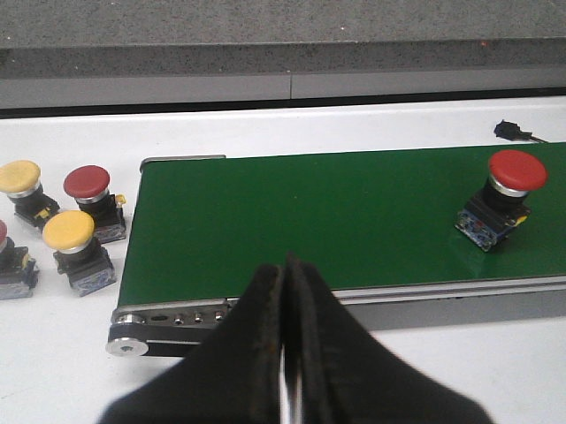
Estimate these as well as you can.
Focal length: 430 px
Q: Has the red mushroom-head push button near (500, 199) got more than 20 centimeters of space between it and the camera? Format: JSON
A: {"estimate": true}
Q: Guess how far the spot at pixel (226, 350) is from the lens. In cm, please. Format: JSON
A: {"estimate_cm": 7.4}
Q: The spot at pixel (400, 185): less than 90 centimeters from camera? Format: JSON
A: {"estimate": true}
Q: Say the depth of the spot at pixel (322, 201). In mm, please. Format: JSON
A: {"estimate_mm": 377}
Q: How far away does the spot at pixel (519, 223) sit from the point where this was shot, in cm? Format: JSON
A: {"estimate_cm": 36.1}
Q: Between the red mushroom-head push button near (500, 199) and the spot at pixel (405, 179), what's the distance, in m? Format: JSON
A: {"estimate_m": 0.092}
